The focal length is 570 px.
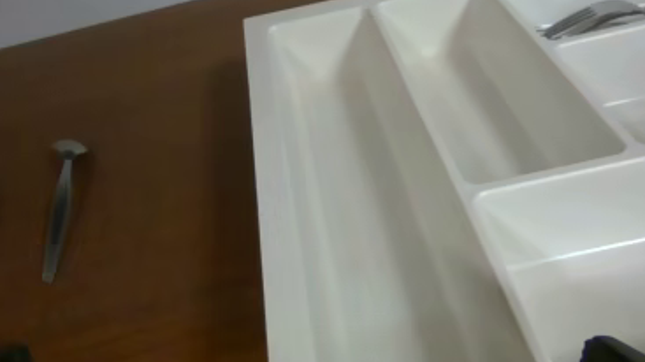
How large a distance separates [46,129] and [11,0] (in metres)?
0.215

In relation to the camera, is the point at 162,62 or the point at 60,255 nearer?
the point at 60,255

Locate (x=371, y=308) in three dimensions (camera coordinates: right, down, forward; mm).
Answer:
(25, 64, 288)

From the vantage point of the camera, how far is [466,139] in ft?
1.203

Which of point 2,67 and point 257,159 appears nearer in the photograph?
point 257,159

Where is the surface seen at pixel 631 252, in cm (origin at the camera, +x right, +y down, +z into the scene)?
(15.3, 3.5, 28.4)

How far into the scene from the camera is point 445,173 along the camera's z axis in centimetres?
28.6

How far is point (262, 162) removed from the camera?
313 mm

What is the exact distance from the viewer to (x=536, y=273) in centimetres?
28.5

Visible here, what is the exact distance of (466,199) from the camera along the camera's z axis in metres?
0.266

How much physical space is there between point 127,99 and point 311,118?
162 millimetres

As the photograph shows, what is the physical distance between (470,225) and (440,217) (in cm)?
4.1

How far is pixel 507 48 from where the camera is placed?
1.243 ft

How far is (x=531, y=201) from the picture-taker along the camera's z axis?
0.879 ft

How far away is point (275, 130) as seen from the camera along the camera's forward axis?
333mm

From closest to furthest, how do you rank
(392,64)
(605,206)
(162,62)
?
(605,206) < (392,64) < (162,62)

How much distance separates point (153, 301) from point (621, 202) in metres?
0.240

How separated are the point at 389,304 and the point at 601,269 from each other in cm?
10.5

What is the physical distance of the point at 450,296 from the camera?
11.05 inches

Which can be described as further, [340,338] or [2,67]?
[2,67]

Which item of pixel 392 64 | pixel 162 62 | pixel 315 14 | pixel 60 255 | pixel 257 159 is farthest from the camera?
pixel 162 62

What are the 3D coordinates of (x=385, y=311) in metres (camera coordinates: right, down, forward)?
(0.031, 0.065, 0.285)

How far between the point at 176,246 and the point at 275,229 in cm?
8.3
